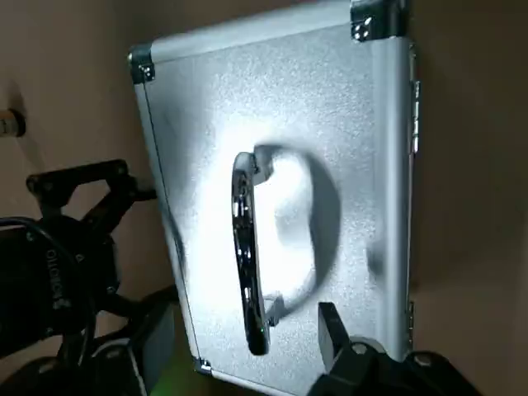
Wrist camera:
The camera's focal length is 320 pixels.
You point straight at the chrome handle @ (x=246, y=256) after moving 0.0 centimeters to the left and 2.8 centimeters up.
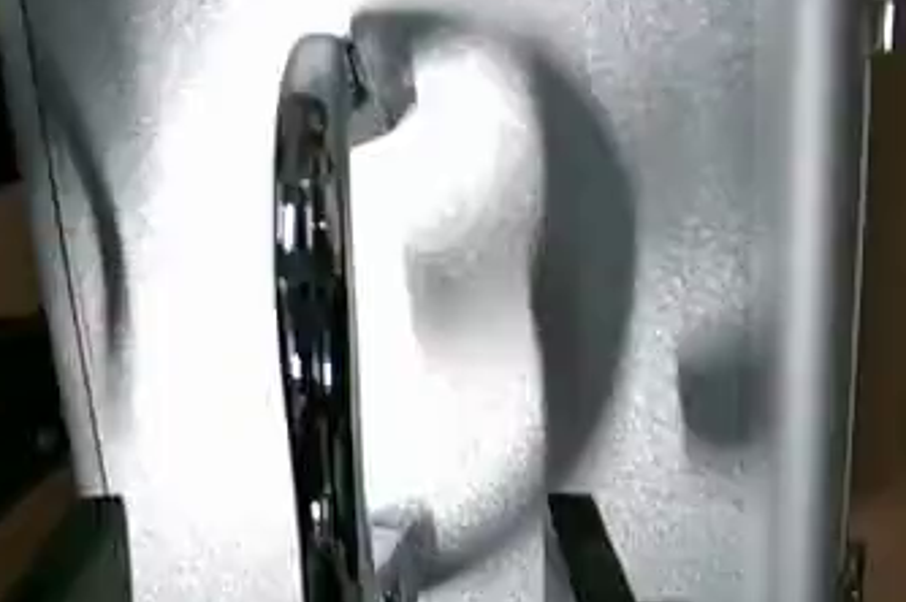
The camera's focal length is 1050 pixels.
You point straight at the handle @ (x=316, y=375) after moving 0.3 centimeters to the left and 2.6 centimeters up.
